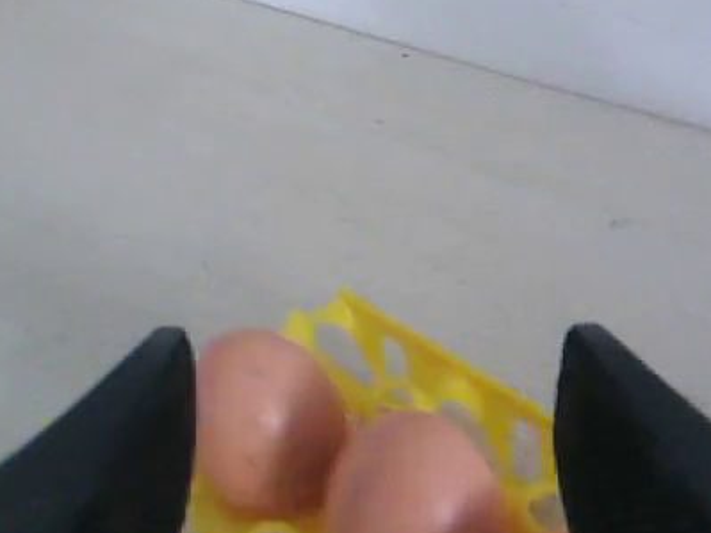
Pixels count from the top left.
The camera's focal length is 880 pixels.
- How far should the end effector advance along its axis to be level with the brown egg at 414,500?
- Approx. 5.4 cm.
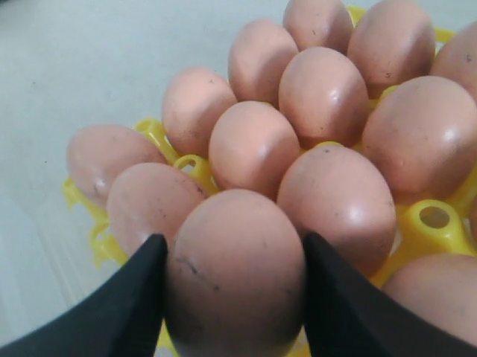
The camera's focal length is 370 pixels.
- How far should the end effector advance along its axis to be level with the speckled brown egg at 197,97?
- Approx. 8.0 cm.
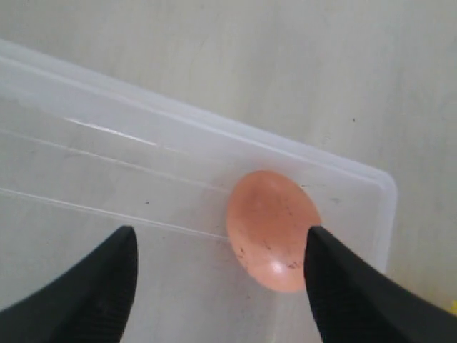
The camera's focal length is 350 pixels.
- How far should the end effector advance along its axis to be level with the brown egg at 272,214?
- Approx. 3.6 cm.
